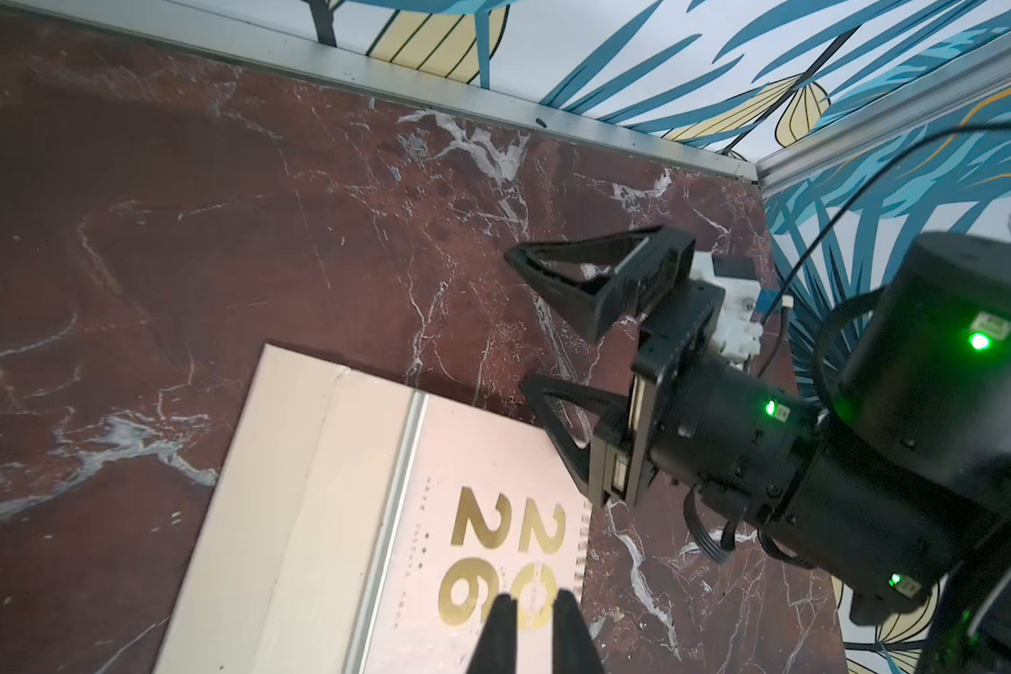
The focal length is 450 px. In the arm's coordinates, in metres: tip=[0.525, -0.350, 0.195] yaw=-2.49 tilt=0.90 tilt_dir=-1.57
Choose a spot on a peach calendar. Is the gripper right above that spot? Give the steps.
Peach calendar: at (310, 546)
Spot straight below the gripper: (334, 522)
Offset right in the image ~ -0.011 m
Offset up in the image ~ -0.009 m
Image right, in the arm's axes = (cos(yaw), sin(yaw)) = (cos(-2.49), sin(-2.49)) = (-0.795, -0.606)
Image up, in the arm's axes = (-sin(yaw), cos(yaw)) = (0.606, -0.795)
Move = offset right * image right + offset up * image up = -0.011 * (-0.795, -0.606) + (-0.009) * (0.606, -0.795) = (0.003, 0.014) m
Goal = tip + move = (0.525, -0.350) + (0.003, 0.014) = (0.528, -0.336) m
Length of the move = sqrt(0.003**2 + 0.014**2) = 0.014 m
Lined up (within 0.02 m)? 0.014 < 0.02, so yes
